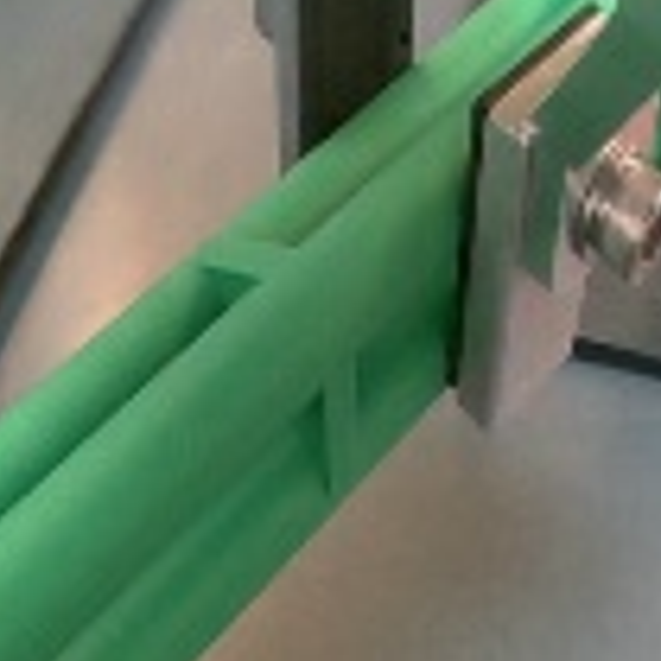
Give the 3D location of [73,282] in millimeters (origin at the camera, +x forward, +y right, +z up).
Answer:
(299, -76, 10)

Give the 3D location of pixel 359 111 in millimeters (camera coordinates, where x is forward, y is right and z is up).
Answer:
(149, 4, 24)

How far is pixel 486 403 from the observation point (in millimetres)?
138

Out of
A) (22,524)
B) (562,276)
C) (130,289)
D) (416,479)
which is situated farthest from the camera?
(130,289)

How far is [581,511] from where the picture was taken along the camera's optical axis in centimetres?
25.1

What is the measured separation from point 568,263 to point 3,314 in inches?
8.14

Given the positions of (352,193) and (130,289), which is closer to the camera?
(352,193)

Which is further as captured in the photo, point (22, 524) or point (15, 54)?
point (15, 54)

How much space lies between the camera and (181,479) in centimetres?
10.5

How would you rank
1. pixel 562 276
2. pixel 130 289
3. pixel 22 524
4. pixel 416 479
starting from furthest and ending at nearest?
pixel 130 289, pixel 416 479, pixel 562 276, pixel 22 524

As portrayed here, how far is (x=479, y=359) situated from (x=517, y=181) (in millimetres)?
24

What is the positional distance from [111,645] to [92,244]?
21.3cm

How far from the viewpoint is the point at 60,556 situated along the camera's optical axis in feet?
0.317

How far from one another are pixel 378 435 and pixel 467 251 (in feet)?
0.072

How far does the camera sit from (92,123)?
0.339m

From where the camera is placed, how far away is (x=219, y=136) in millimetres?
335

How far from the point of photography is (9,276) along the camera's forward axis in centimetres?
29.9

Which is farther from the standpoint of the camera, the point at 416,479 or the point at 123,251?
the point at 123,251

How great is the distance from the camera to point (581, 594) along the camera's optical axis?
0.238 metres

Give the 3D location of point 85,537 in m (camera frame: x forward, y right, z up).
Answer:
(0.098, -0.024, -0.015)

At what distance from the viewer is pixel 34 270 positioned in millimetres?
301

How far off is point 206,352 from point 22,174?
211 mm
